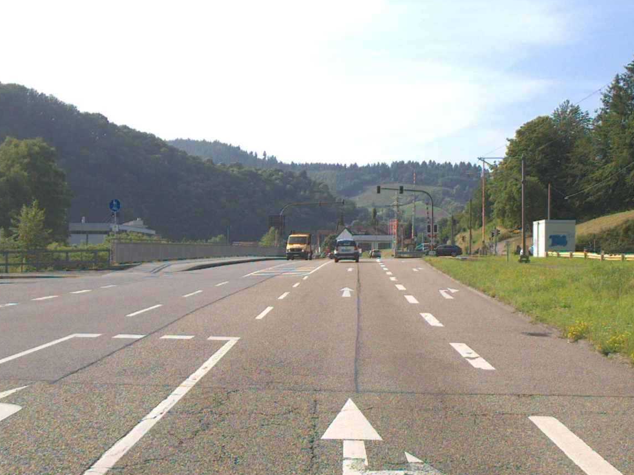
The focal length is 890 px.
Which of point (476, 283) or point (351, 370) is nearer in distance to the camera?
point (351, 370)

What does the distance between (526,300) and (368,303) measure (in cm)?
363

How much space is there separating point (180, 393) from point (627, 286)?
13.6 m

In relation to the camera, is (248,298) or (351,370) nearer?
(351,370)

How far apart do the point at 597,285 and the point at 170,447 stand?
51.4 ft

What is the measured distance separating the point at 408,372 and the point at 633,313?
6.14 m

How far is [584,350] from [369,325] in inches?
170

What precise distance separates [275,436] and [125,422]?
1.22 meters

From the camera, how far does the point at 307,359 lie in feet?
36.2

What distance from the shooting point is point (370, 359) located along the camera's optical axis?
36.8 ft

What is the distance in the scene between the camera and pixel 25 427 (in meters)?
6.73

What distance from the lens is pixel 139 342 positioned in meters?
12.3

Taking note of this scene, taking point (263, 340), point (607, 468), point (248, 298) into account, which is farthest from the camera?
point (248, 298)

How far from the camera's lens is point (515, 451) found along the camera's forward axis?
6.40 m

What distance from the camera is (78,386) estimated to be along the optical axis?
868 centimetres

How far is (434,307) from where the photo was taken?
1993cm

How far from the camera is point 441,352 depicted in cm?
1185

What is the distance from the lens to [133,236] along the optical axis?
44.7 meters

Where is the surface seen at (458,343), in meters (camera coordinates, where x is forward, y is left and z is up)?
(13.01, -2.07, -1.49)

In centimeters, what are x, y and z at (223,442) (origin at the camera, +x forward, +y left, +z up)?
(648, 67, -142)

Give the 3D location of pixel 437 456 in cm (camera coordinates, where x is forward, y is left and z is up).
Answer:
(620, -84, -146)

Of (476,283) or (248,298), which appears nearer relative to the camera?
(248,298)

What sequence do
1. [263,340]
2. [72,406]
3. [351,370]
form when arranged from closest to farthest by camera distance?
1. [72,406]
2. [351,370]
3. [263,340]
